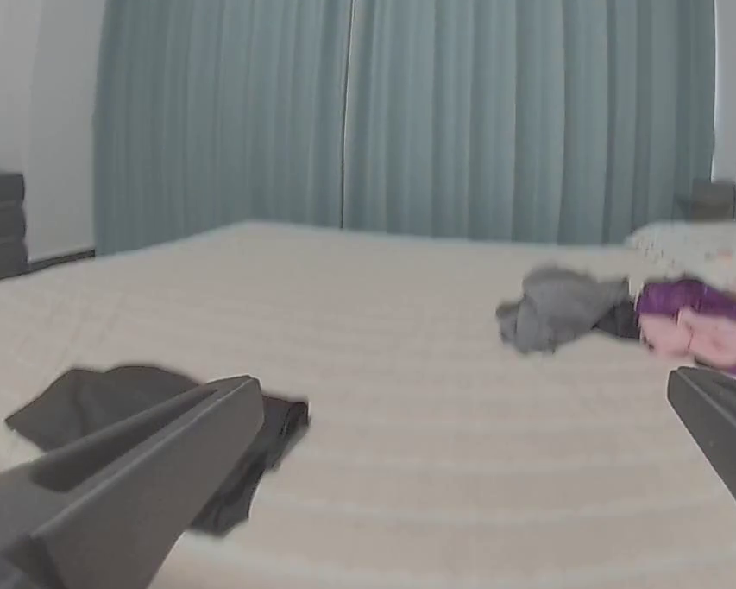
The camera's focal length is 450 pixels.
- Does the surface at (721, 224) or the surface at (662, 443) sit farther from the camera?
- the surface at (721, 224)
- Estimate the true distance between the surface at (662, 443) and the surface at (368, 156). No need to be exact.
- 1.7 metres
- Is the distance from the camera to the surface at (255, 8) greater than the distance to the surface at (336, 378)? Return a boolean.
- true
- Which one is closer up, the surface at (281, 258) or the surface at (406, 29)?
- the surface at (281, 258)
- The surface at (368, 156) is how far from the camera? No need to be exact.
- 2.0 metres
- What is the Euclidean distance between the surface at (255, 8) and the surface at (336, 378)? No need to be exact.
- 2.0 metres
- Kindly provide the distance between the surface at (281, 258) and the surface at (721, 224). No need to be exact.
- 1.5 metres
